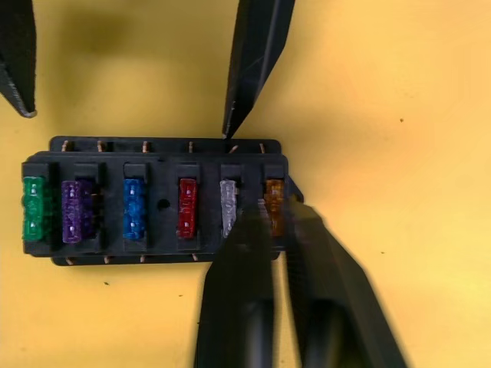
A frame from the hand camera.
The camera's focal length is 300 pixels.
Q: To move the grey fuse at (227, 185) onto the spot of the green fuse at (36, 201) by the shortest path, which way does it go in the image, right or left?
1) right 2) left
A: 2)
Q: After trading the spots of the grey fuse at (227, 185) and the blue-teal fuse at (135, 226), which way would the blue-teal fuse at (135, 226) have moved in the picture, left or right?
1) left 2) right
A: 2)
Q: If you average the pixel positions of the blue-teal fuse at (135, 226) and the green fuse at (36, 201), is the result to the left or right of the blue-teal fuse at (135, 226)?
1) left 2) right
A: 1)
